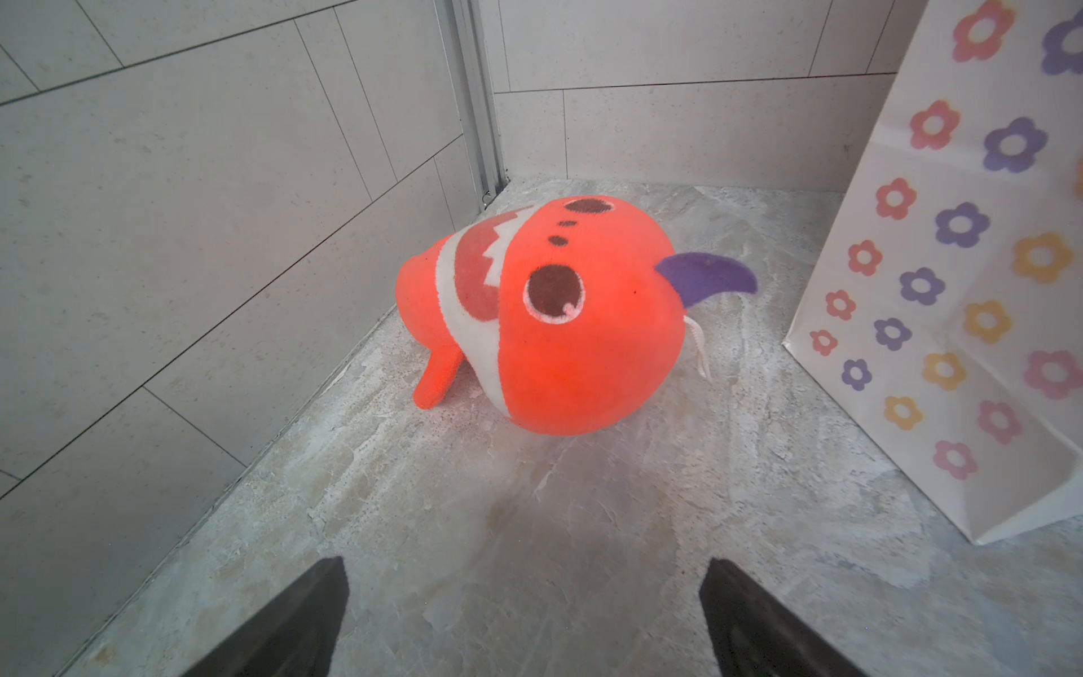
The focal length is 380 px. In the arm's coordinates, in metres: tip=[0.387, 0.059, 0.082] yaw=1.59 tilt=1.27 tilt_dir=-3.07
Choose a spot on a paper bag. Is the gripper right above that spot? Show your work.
Paper bag: pixel (938, 328)
Spot straight below the gripper: (549, 649)
Error right in the picture: about 0.167 m
Error up in the picture: about 0.083 m
Picture right, in the arm's axes = (cos(yaw), sin(yaw)) = (cos(1.59), sin(1.59)) = (-0.019, 1.000)
Picture up, in the arm's axes = (-sin(yaw), cos(yaw)) = (-1.000, -0.019)
Move = error right * picture right + error up * picture up = 0.167 * (-0.019, 1.000) + 0.083 * (-1.000, -0.019) = (-0.086, 0.165) m
Goal = tip + move = (0.387, 0.059) + (-0.086, 0.165) = (0.301, 0.224) m
Length of the move = sqrt((-0.086)^2 + 0.165^2) = 0.186 m
Lined up (within 0.02 m)? 0.186 >= 0.02, so no
